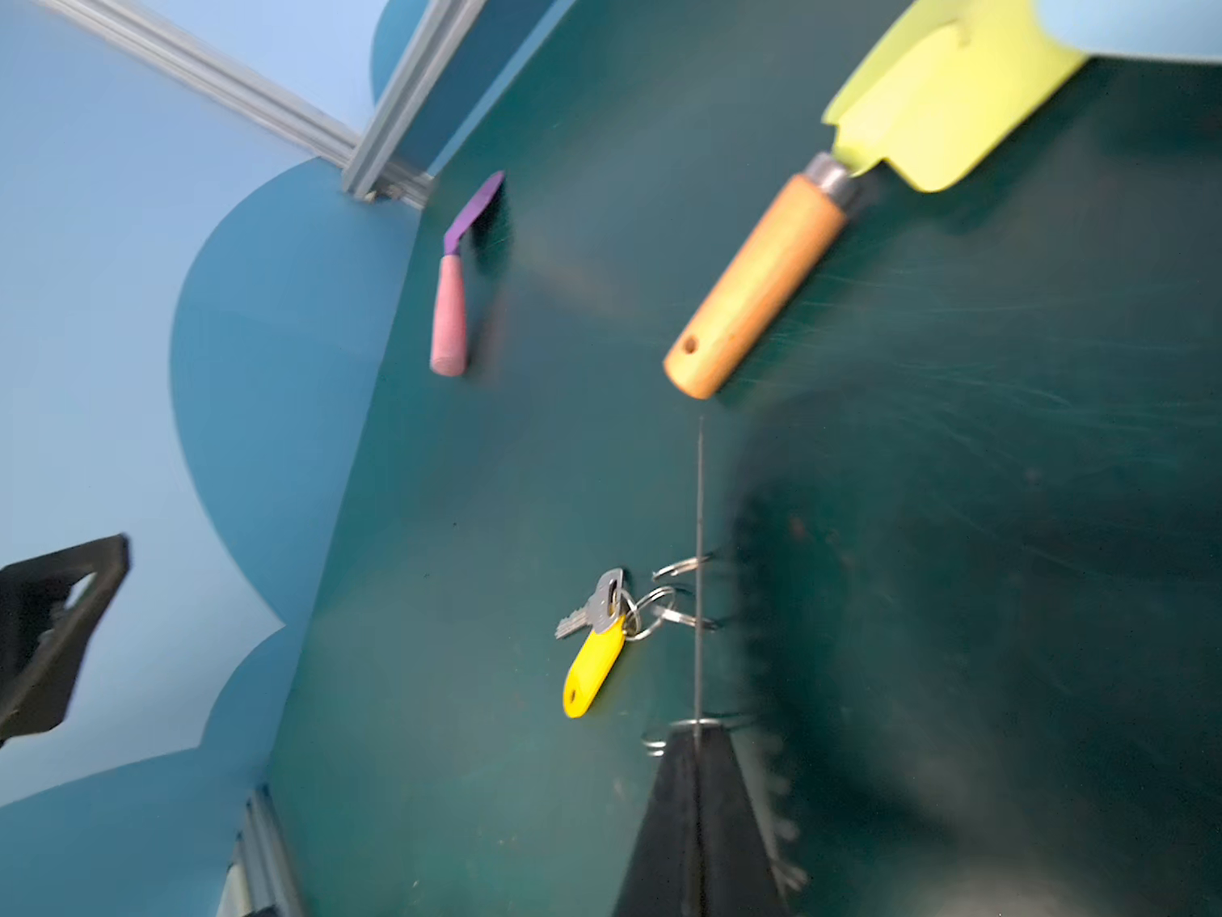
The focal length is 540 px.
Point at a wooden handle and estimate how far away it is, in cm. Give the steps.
Location: (801, 224)
Endpoints: (726, 270), (780, 310)
Apparent span = sqrt((780 - 726)**2 + (310 - 270)**2) = 67 px
Actual span ~ 2.3 cm
Depth = focal length * actual span / apparent span = 540 * 2.3 / 67 = 18.5 cm
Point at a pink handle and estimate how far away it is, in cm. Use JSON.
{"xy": [451, 274], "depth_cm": 46.1}
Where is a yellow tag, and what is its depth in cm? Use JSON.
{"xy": [601, 648], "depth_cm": 21.7}
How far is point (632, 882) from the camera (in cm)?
6.3
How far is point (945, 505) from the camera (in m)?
0.141
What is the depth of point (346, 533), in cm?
60.4
